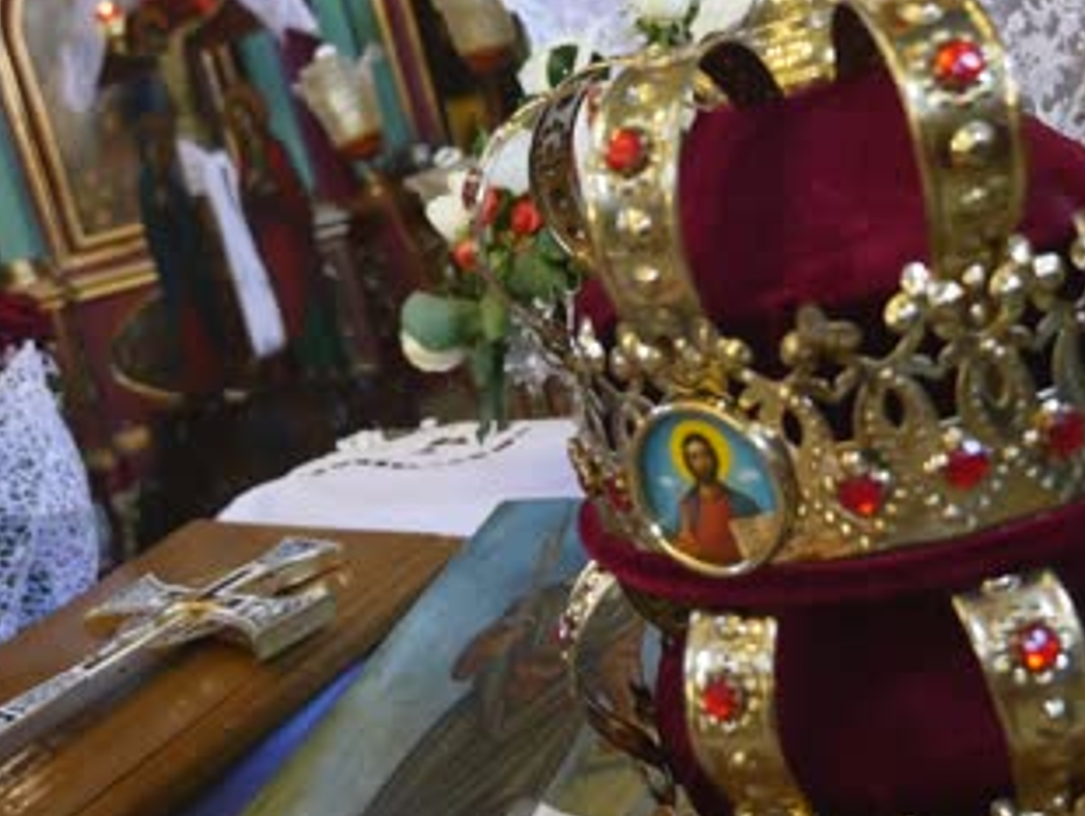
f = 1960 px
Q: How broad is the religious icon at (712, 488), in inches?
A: 2.0 in
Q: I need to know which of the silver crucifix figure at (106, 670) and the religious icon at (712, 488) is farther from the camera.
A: the silver crucifix figure
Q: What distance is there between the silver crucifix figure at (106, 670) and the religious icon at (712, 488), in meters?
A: 0.435 m
